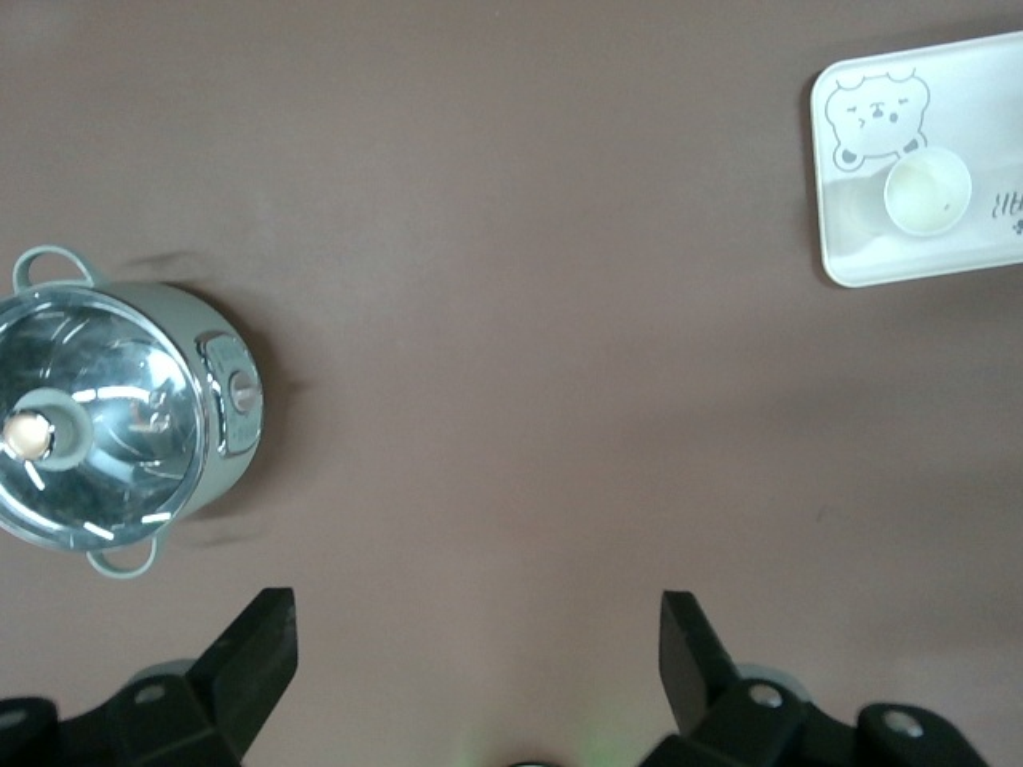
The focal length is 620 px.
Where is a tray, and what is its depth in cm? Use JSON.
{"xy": [953, 96], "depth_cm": 61.2}
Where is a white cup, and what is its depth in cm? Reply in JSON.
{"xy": [929, 187], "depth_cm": 56.4}
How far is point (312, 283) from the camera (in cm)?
65.8
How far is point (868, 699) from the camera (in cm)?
71.5
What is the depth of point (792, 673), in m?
0.712
